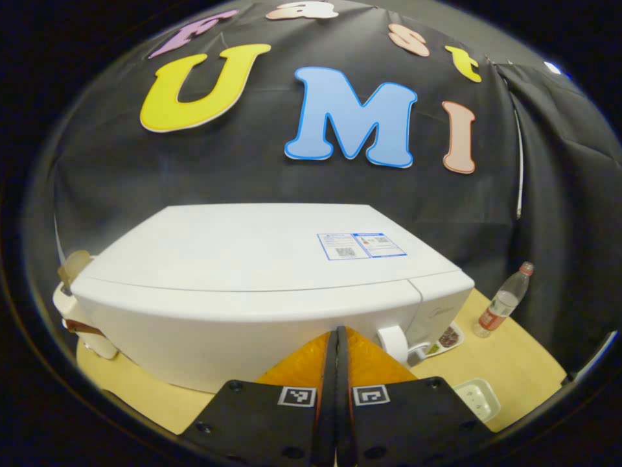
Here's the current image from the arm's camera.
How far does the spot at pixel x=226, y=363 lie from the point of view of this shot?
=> ~14.1 cm.
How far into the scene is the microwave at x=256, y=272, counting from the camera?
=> ~16.5 cm.
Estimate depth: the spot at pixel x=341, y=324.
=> ~13.4 cm.
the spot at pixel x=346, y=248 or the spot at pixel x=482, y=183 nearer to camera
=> The spot at pixel x=346, y=248.
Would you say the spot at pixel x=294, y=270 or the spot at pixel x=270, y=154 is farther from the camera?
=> The spot at pixel x=270, y=154.
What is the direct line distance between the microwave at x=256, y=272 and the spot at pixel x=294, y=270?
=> ~3.2 cm.
